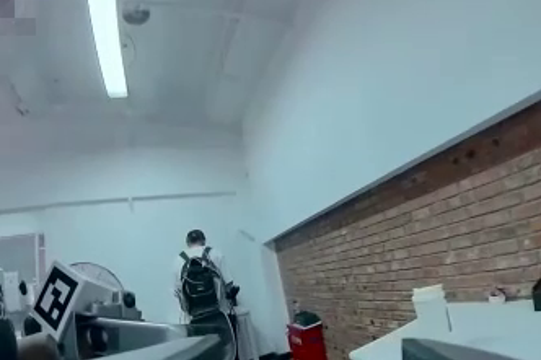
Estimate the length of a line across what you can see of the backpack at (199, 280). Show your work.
Physical size ≈ 39.0 cm
Opposite edges: (195, 258), (206, 313)
Size in pixels = √((206 − 195)² + (313 − 258)²) = 56 px
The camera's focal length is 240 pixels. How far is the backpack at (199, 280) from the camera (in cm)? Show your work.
Depth = focal length × physical size / size in pixels = 240 × 39.0 / 56 = 167.1 cm
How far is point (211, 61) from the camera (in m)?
2.058
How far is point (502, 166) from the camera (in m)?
0.797
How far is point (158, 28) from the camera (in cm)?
155.7
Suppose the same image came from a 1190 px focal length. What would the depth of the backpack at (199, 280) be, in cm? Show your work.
Depth = focal length × physical size / size in pixels = 1190 × 39.0 / 56 = 828.8 cm
